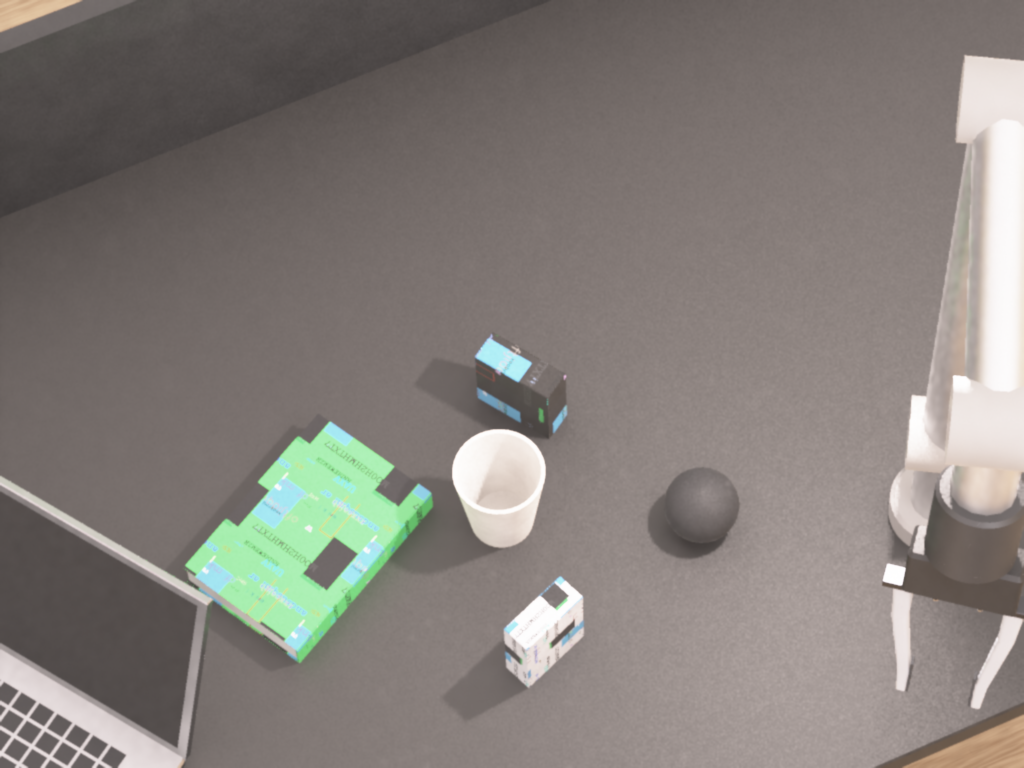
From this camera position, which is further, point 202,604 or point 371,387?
point 371,387

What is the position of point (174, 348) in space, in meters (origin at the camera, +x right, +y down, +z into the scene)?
(-0.308, -0.032, 3.529)

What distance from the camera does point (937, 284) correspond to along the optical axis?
3.54 metres

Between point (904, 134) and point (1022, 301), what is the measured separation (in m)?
0.87

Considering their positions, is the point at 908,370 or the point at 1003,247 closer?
the point at 1003,247

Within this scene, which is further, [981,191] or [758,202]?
[758,202]

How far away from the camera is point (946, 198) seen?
11.736 feet

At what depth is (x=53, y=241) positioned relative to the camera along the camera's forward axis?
3.58m

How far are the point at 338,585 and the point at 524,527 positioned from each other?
0.17m

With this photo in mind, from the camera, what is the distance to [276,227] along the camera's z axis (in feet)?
11.75

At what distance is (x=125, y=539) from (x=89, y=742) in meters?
0.20

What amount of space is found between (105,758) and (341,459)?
1.115ft

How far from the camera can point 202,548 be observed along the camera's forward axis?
3.41m

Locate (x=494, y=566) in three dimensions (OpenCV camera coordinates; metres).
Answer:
(-0.015, 0.162, 3.427)

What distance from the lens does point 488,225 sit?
11.735ft

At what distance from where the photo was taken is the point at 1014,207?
277.0 centimetres

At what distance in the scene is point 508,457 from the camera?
340.5 cm
